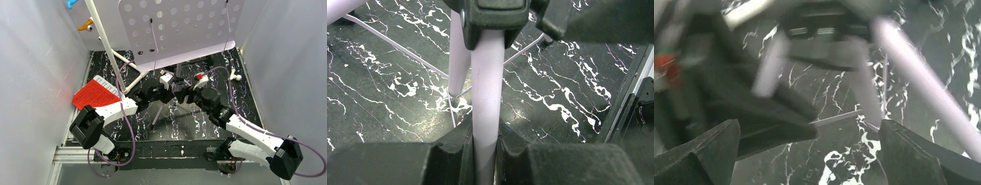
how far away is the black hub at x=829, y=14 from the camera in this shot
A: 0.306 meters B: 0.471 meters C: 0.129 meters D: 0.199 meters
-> C
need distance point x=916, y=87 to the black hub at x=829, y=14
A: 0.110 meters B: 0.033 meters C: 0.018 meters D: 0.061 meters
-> D
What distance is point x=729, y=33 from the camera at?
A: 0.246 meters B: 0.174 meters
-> B
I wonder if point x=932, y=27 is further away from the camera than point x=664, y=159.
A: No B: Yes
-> B
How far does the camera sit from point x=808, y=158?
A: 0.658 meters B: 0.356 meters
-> B
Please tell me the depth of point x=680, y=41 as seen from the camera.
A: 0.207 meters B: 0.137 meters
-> B
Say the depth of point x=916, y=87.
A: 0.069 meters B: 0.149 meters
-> B
